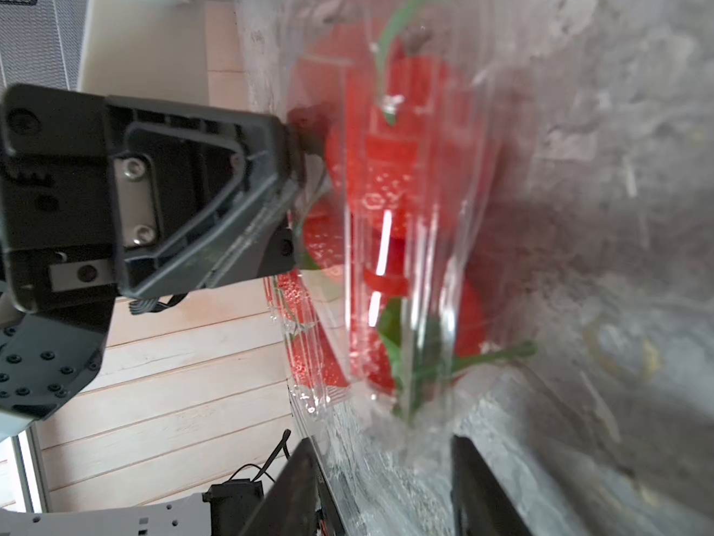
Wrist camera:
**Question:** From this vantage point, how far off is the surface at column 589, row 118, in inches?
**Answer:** The camera is 2.3 inches from the surface at column 589, row 118.

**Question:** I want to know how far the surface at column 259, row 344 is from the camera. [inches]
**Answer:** Roughly 30.0 inches from the viewpoint.

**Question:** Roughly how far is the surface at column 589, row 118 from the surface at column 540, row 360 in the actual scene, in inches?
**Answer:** Straight line: 2.0 inches.

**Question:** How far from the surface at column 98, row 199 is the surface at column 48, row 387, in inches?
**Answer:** Just about 5.4 inches.

